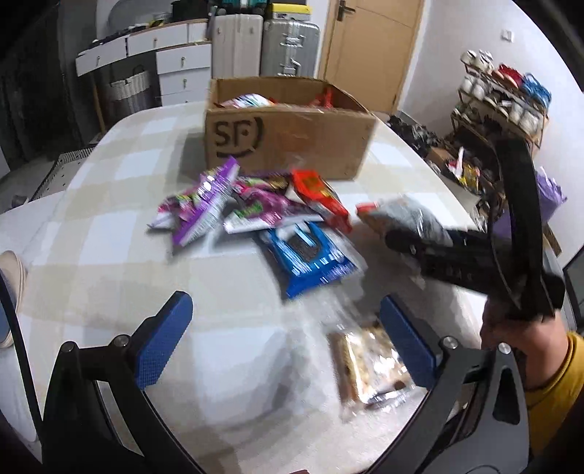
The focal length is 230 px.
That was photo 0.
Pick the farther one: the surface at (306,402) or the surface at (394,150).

In this photo, of the surface at (306,402) and the surface at (394,150), the more distant one is the surface at (394,150).

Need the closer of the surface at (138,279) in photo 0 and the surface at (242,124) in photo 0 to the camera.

Weighing the surface at (138,279) in photo 0 against the surface at (242,124) in photo 0 for camera distance, the nearer is the surface at (138,279) in photo 0.

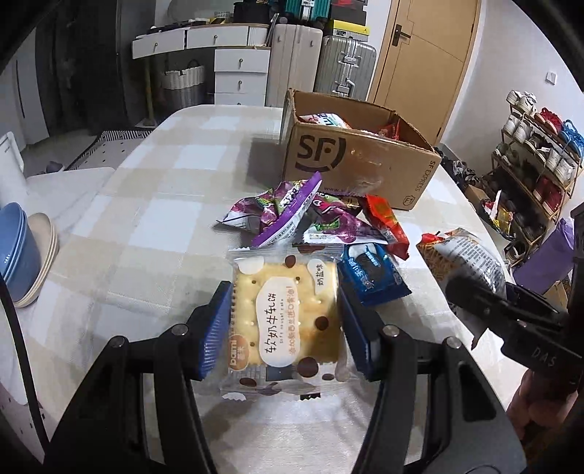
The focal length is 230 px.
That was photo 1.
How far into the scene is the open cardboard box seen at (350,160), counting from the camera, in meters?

The open cardboard box seen at (350,160) has a depth from the camera of 0.270 meters.

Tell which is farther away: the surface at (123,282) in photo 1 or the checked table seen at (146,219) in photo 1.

Of the surface at (123,282) in photo 1 and the checked table seen at (146,219) in photo 1, the more distant from the viewpoint is the checked table seen at (146,219) in photo 1.

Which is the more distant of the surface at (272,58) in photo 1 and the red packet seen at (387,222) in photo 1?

Seen from the camera, of the surface at (272,58) in photo 1 and the red packet seen at (387,222) in photo 1 the further one is the surface at (272,58) in photo 1.

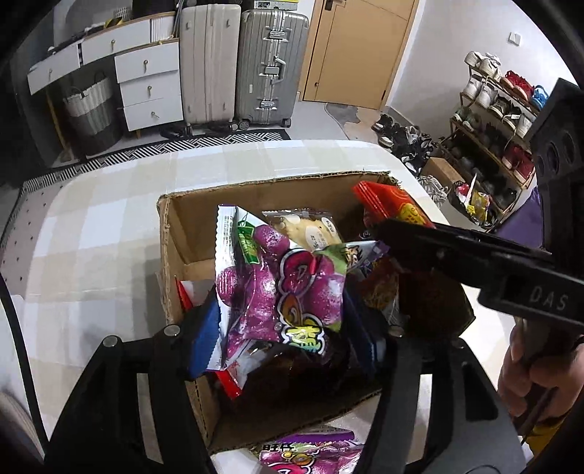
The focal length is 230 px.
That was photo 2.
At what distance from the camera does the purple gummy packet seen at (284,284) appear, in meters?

As far as I can tell, the purple gummy packet seen at (284,284) is 0.104 meters from the camera.

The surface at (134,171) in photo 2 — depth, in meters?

The distance between the lens and the surface at (134,171) in photo 2 is 0.322 meters.

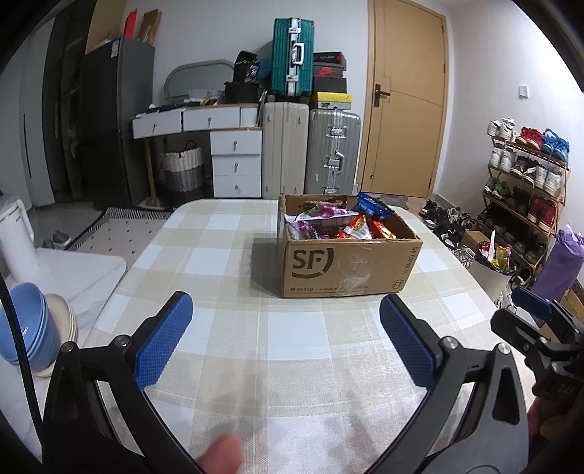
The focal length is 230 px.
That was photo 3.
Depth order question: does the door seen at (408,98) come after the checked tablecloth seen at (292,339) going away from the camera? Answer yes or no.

yes

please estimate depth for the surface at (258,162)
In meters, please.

The depth of the surface at (258,162) is 1.639 meters.

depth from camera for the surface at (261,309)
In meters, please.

The range from the camera to the surface at (261,309) is 0.340 meters.

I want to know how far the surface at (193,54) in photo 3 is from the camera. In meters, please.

The surface at (193,54) in photo 3 has a depth from the camera of 1.610 meters.

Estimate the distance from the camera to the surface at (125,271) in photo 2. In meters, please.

The distance between the camera and the surface at (125,271) in photo 2 comes out to 0.216 meters.

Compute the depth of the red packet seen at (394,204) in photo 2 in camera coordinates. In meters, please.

The distance from the camera to the red packet seen at (394,204) in photo 2 is 0.135 meters.

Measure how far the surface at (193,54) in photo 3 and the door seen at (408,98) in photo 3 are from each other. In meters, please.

From the surface at (193,54) in photo 3 to the door seen at (408,98) in photo 3 it is 2.273 meters.

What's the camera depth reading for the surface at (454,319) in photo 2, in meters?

As far as I can tell, the surface at (454,319) in photo 2 is 0.108 meters from the camera.

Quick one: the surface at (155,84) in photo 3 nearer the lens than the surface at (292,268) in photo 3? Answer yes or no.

no

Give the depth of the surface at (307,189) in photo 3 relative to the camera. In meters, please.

The camera is separated from the surface at (307,189) in photo 3 by 1.689 meters.

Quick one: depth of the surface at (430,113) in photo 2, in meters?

In camera coordinates, the surface at (430,113) in photo 2 has a depth of 1.621 meters.

